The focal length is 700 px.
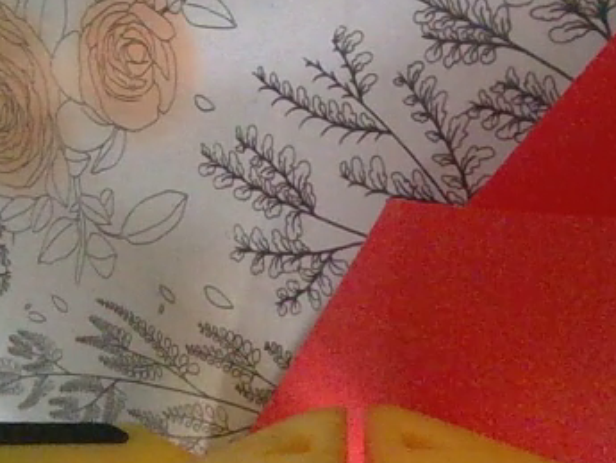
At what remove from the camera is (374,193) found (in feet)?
0.366

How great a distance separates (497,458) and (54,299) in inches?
4.66

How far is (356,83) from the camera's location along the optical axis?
108 mm

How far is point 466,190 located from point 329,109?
0.026 meters

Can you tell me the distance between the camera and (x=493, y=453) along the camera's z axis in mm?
76

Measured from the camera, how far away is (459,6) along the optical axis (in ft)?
0.315

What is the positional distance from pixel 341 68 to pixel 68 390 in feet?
0.349

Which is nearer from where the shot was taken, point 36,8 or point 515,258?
point 515,258

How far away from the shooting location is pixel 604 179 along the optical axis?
89 mm

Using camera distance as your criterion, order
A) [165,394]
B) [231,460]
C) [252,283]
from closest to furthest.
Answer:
[231,460] → [252,283] → [165,394]

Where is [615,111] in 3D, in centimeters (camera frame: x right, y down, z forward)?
(3.9, -1.5, 8.6)

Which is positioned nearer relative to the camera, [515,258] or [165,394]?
[515,258]

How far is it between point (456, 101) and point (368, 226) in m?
0.026

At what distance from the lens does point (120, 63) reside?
0.441 ft

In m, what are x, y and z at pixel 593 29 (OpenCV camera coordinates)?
(0.037, -0.026, 0.087)

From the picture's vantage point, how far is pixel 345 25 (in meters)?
0.107

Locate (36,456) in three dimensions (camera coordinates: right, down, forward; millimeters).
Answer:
(-47, 39, 128)

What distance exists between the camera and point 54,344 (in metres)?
0.168

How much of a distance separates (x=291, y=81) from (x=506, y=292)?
0.048 m

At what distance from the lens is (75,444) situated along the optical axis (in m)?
0.133

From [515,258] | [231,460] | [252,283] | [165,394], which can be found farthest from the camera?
[165,394]

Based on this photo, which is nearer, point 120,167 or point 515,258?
point 515,258
